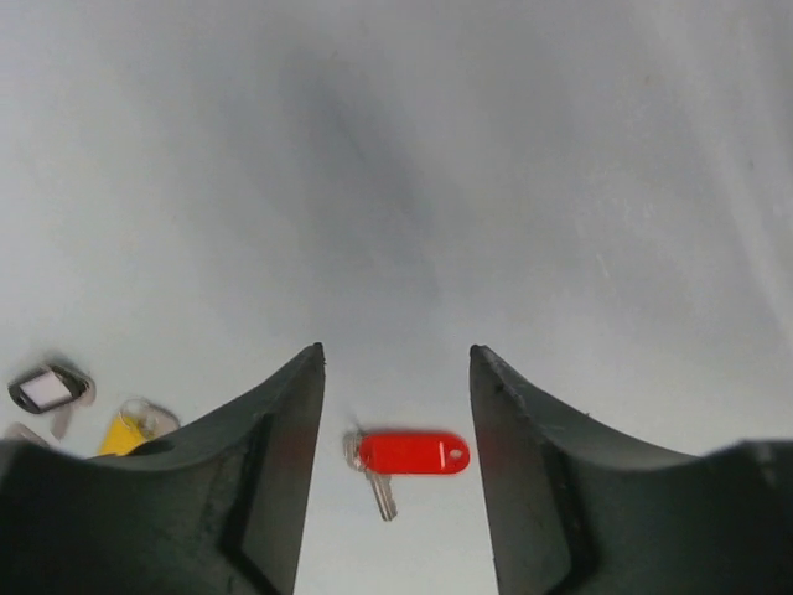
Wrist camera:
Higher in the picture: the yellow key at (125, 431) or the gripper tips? the gripper tips
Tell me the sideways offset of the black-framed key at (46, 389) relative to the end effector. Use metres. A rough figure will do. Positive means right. -0.17
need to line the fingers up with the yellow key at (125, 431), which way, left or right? left
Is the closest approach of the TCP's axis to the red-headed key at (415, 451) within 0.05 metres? no
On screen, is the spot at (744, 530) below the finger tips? yes
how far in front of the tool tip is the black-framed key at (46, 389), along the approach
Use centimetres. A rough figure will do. 3
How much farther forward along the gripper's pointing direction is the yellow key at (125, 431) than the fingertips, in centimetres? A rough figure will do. 2
